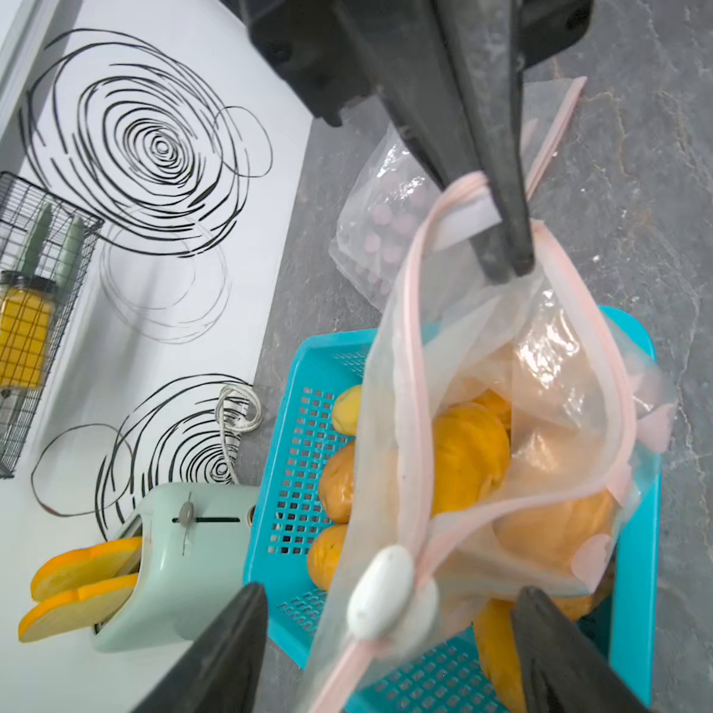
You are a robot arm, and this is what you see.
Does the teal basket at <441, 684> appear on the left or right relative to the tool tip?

For the teal basket at <441, 684>, it's right.

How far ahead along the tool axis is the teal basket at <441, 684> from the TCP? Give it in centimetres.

8.5 centimeters more.

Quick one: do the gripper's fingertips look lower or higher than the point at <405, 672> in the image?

The gripper's fingertips are higher in the image.

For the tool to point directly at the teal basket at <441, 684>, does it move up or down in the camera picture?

Direction: down.

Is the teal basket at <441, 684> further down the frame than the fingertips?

Yes.

